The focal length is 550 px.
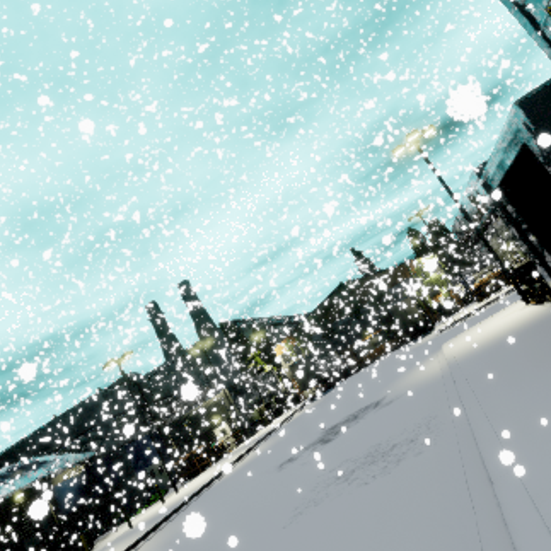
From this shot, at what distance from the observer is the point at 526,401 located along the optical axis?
10.3 m

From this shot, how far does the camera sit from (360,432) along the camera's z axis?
65.7 ft

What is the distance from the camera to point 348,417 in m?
26.6

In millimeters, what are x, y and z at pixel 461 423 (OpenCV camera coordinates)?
(4041, 3139, 12451)

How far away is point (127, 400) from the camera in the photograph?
2106 inches

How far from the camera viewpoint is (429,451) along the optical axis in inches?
478

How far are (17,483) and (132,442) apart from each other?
11.7 m

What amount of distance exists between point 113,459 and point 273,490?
3351 cm

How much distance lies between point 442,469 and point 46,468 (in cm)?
4155

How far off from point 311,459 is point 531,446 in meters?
13.5

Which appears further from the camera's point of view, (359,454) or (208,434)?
(208,434)

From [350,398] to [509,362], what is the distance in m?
21.8

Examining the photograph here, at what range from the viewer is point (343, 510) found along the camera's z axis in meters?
11.5

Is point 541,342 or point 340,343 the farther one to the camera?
point 340,343

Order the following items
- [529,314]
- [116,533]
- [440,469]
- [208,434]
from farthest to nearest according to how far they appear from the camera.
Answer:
1. [208,434]
2. [116,533]
3. [529,314]
4. [440,469]

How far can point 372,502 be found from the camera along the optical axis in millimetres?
10928

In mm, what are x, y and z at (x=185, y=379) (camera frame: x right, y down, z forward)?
(-10763, 11911, 66488)

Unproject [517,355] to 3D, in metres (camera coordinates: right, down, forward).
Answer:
(6.48, 2.05, 15.13)

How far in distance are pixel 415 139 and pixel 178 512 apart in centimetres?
2230

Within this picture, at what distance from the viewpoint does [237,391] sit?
56829 mm

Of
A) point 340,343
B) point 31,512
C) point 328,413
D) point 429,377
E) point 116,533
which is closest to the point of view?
point 31,512

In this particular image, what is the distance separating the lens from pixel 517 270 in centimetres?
2425

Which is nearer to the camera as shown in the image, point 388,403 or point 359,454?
point 359,454
